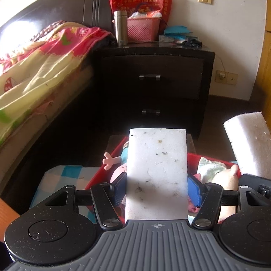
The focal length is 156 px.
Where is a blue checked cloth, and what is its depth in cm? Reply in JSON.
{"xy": [62, 177], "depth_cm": 35.3}
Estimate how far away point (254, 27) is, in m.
0.660
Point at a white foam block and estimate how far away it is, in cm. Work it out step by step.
Pixel: (157, 173)
Opposite edges: (126, 174), (187, 174)
Apparent span = 187 − 126 = 61 px
Physical span ≈ 5.4 cm
Depth = focal length × physical span ÷ apparent span = 156 × 5.4 ÷ 61 = 13.8 cm
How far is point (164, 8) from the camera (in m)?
0.656
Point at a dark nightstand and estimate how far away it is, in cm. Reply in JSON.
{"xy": [156, 79], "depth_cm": 62.6}
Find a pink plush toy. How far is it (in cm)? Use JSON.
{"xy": [108, 161], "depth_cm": 29.2}
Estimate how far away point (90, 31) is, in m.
0.570
